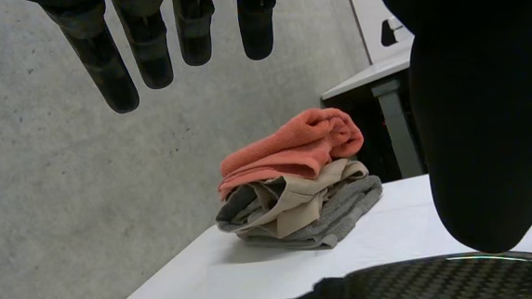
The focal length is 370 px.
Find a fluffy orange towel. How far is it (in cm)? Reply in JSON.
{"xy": [318, 136], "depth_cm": 54.2}
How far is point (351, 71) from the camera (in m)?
2.153
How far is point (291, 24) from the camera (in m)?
1.592
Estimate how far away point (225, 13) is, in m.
1.188
